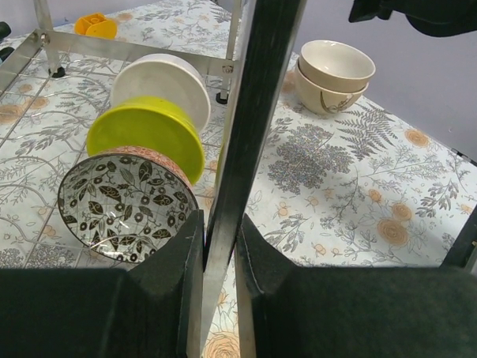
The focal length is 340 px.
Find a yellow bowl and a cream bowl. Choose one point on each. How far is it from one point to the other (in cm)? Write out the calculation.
Yellow bowl: at (148, 122), depth ≈ 31.2 cm
Cream bowl: at (324, 101), depth ≈ 50.8 cm
Gap across the image ≈ 22.7 cm
Depth gap = 50.8 - 31.2 = 19.6 cm
Total distance = √(gap across the image² + depth gap²) = √(22.7² + 19.6²) = 30.0 cm
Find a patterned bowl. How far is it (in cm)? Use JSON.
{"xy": [150, 154], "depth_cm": 28.0}
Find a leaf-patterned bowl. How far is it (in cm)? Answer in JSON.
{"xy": [126, 201], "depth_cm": 31.0}
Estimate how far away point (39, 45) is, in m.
0.496
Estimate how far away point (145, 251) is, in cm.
32.0
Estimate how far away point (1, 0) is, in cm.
53.2
